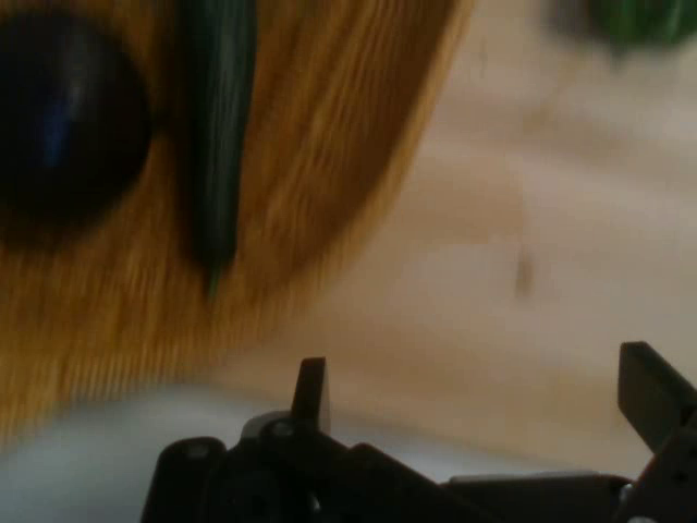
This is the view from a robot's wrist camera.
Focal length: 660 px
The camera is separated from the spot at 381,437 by 29.5 cm.
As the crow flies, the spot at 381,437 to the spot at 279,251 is 9.5 cm.
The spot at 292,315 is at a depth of 29.0 cm.
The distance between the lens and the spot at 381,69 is 30.8 cm.
